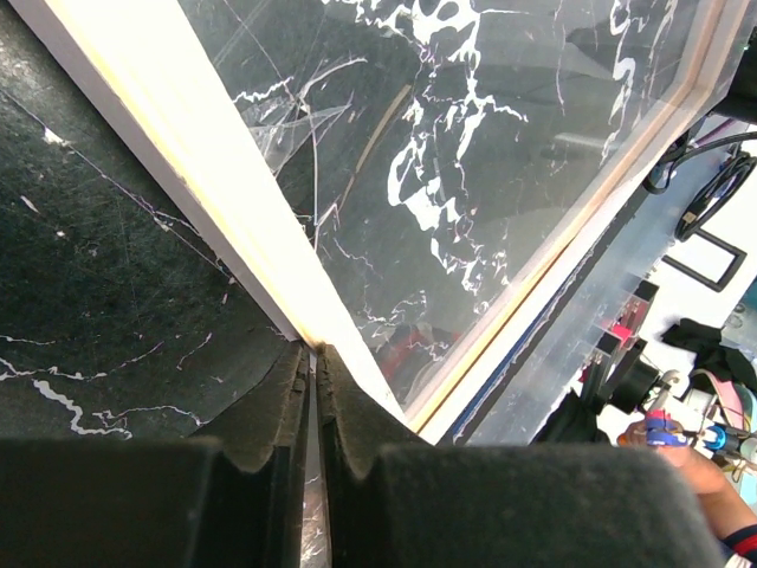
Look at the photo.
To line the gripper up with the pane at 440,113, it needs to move 0.042 m to the right.
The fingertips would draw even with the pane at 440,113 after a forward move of 0.068 m.
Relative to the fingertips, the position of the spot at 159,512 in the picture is lower.
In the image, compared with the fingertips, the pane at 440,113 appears higher.
